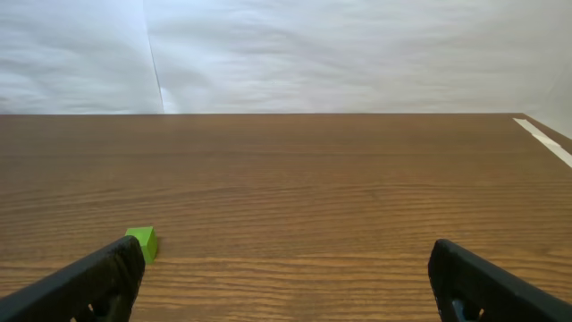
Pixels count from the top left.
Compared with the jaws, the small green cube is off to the left.
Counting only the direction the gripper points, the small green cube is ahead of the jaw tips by 15.6 cm.
